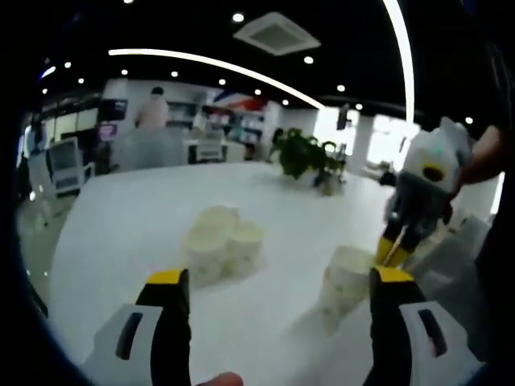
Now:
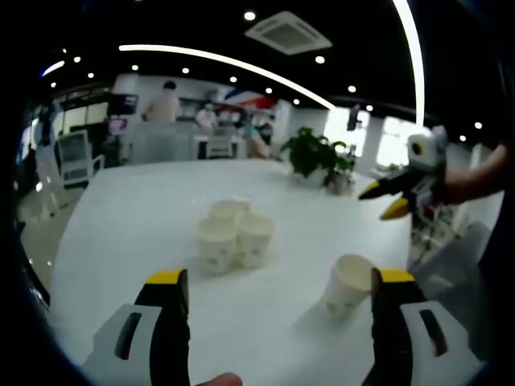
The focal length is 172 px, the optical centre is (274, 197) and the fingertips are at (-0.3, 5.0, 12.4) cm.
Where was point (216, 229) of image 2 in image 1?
[205, 237]
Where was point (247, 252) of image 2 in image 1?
[238, 259]
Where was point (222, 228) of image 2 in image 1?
[211, 237]
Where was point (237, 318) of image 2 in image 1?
[232, 326]
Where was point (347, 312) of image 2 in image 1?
[344, 314]
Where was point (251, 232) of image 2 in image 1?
[240, 239]
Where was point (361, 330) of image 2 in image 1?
[360, 332]
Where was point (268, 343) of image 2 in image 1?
[264, 349]
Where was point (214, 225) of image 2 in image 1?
[203, 234]
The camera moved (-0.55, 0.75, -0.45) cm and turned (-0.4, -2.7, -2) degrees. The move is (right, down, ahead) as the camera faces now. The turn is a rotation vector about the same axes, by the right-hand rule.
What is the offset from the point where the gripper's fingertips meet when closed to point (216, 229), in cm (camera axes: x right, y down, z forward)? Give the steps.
Same point in image 1: (205, 237)
Lens distortion: small
Without the rotation = (205, 237) rotated by (0.4, 2.7, 2) degrees = (213, 233)
Disparity in y = 233 - 229 = 4 px, too small to triangulate
Estimated depth: about 25.8 cm
Right of the camera: about -9.3 cm
Down from the camera: about 5.0 cm
Offset = (right, down, depth) - fingertips = (-9.3, 5.0, 25.8) - (-0.3, 5.0, 12.4) = (-9.0, 0.0, 13.4) cm
Is that point where the fingertips would close? no
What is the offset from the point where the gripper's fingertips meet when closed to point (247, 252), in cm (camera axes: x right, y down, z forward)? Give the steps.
Same point in image 1: (238, 259)
Lens distortion: small
Without the rotation = (238, 259) rotated by (0.4, 2.7, 2) degrees = (244, 256)
Disparity in y = 256 - 252 = 4 px, too small to triangulate
Estimated depth: about 27.8 cm
Right of the camera: about -4.7 cm
Down from the camera: about 9.2 cm
Offset = (right, down, depth) - fingertips = (-4.7, 9.2, 27.8) - (-0.3, 5.0, 12.4) = (-4.4, 4.2, 15.4) cm
Is that point where the fingertips would close? no
